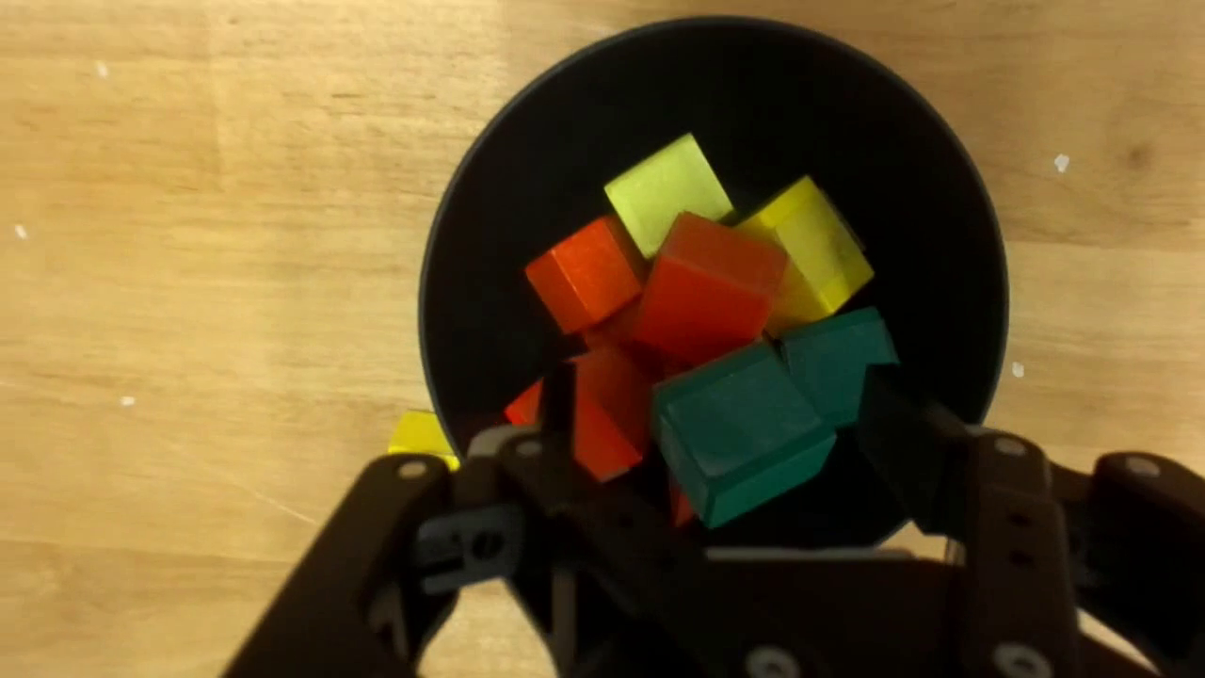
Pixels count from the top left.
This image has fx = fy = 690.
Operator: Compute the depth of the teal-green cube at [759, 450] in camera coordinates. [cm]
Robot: 17.6 cm
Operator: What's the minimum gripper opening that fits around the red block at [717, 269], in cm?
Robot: 3.6 cm
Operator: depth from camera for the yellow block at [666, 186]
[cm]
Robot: 22.6 cm
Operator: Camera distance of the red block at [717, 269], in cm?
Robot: 20.1 cm
